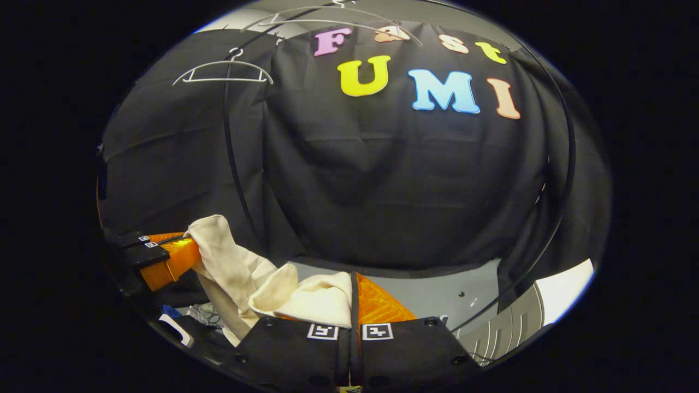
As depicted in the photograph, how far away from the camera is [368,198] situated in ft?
2.817

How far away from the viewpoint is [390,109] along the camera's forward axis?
71.4 centimetres

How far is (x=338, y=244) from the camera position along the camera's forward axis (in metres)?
0.986

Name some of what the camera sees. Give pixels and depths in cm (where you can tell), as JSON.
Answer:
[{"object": "black rail", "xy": [232, 164], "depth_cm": 47.3}, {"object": "bare white hanger", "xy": [224, 71]}, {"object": "garment", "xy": [306, 297]}, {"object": "grey floor", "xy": [464, 295], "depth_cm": 64.5}]

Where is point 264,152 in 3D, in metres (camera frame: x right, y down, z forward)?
(-0.528, -0.334, 0.933)

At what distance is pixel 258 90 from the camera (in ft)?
2.607

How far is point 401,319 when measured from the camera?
76 millimetres

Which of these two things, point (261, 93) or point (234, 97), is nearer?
point (234, 97)

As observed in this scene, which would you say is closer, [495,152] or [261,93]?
[495,152]

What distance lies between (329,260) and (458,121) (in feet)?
3.783

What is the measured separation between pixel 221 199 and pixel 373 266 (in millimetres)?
967

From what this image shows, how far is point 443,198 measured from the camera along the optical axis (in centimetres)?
76.2

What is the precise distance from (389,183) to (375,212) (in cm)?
18.0

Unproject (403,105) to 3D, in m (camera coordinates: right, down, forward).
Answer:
(0.248, -0.514, 0.691)

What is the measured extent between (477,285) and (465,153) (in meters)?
0.808

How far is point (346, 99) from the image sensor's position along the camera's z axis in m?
0.752

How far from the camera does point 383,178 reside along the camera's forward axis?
81.3cm
